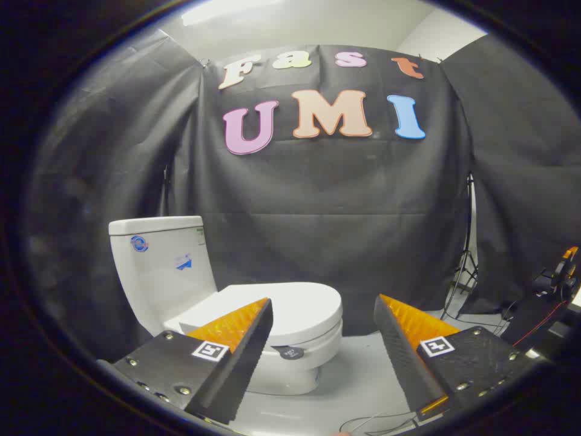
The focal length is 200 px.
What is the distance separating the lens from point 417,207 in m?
0.74

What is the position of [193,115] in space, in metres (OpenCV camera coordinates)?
(-0.579, -0.656, 0.888)

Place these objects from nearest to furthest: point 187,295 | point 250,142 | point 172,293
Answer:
point 172,293, point 187,295, point 250,142

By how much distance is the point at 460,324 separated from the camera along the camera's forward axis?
611 millimetres

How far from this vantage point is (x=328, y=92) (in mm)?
791

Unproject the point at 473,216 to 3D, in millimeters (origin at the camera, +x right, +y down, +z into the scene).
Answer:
(974, -24, 733)

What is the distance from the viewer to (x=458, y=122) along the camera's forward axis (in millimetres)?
663

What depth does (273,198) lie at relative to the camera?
2.910 feet

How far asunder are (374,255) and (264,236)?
0.50 metres

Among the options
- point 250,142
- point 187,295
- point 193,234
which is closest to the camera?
point 187,295

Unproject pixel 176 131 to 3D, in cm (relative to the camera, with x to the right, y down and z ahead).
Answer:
(-61.8, -51.3, 81.4)

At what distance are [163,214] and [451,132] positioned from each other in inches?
58.35

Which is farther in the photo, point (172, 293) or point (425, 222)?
point (425, 222)

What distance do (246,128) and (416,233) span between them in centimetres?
100.3

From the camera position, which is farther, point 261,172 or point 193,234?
point 261,172

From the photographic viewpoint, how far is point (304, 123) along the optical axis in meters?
0.82

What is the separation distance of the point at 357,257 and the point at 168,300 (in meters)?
0.76

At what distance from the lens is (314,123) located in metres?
0.82

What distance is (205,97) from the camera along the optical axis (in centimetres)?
90.1

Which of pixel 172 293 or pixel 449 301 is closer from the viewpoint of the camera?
pixel 172 293

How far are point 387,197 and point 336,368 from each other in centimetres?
88.9

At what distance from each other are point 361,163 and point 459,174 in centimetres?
52.8

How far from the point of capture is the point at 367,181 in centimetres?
80.0
